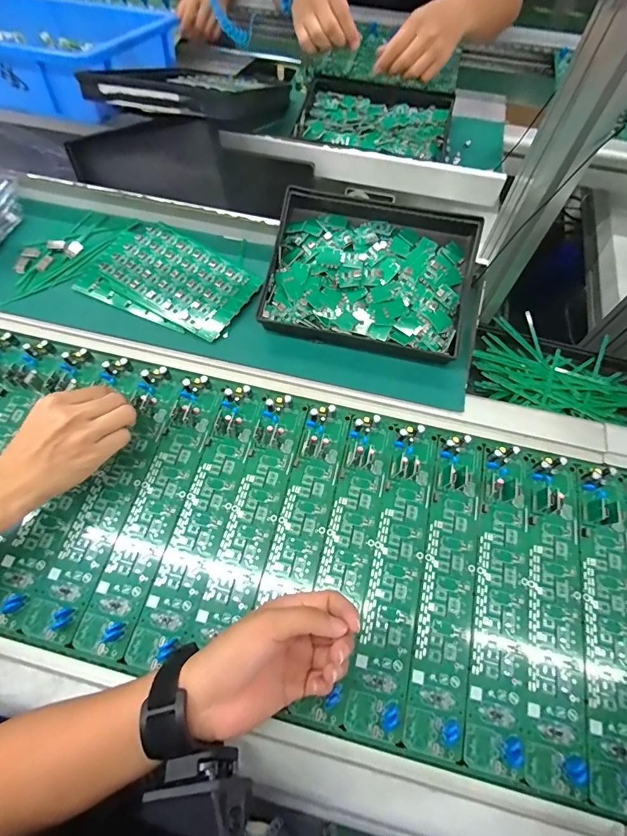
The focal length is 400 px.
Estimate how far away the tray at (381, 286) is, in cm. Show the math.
Endpoints: (273, 254), (469, 294)
True span: about 23.1 cm
Apparent span = sqrt((469 - 273)^2 + (294 - 254)^2) = 200 px
Distance from the camera = focal length * true span / apparent span = 400 * 23.1 / 200 = 46.2 cm
